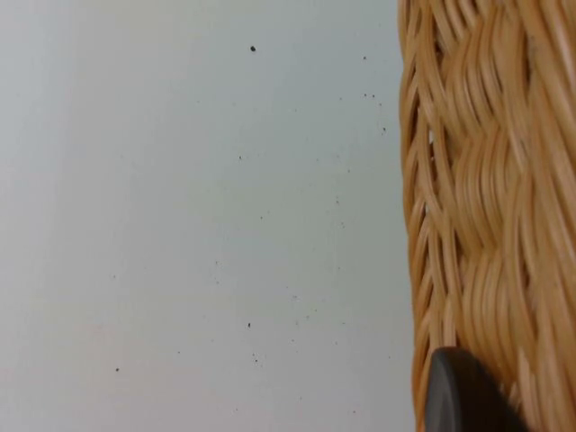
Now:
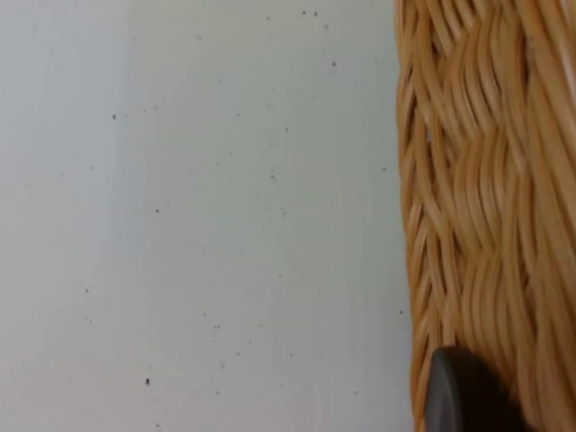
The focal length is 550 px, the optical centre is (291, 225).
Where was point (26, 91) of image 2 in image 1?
[188, 146]
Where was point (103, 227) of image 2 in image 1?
[226, 228]
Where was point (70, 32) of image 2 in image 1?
[214, 113]
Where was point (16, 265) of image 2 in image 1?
[176, 246]
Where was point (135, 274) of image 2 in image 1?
[243, 258]
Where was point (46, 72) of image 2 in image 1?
[199, 135]
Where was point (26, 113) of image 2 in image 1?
[187, 159]
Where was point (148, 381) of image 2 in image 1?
[248, 324]
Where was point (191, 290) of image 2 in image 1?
[277, 270]
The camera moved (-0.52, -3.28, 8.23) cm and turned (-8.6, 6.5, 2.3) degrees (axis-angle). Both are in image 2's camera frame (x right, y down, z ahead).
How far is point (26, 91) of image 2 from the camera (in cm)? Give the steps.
Same point in image 1: (188, 146)
Lens distortion: small
With the camera's turn undone = (188, 146) rotated by (8.6, -6.5, -2.3) degrees = (112, 61)
Shift in x = 112 − 26 = 86 px
Pixels from centre = 112 − 291 = -179 px
Depth = (focal length × move right − pixels from centre × move ahead) ÷ shift = (550 × (-0.52) − (-179) × 8.23) ÷ 86 = (-286 − (-1473.17)) ÷ 86 = 1187.17 ÷ 86 = 13.8 cm
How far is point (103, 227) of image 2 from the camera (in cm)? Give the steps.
Same point in image 1: (226, 228)
Lens distortion: small
With the camera's turn undone = (226, 228) rotated by (8.6, -6.5, -2.3) degrees = (159, 148)
Shift in y = 148 − 227 = -79 px
Pixels from centre = 148 − 225 = -77 px
Depth = (focal length × move down − pixels from centre × move ahead) ÷ shift = (550 × (-3.28) − (-77) × 8.23) ÷ (-79) = (-1804 − (-633.71)) ÷ (-79) = -1170.29 ÷ (-79) = 14.8 cm
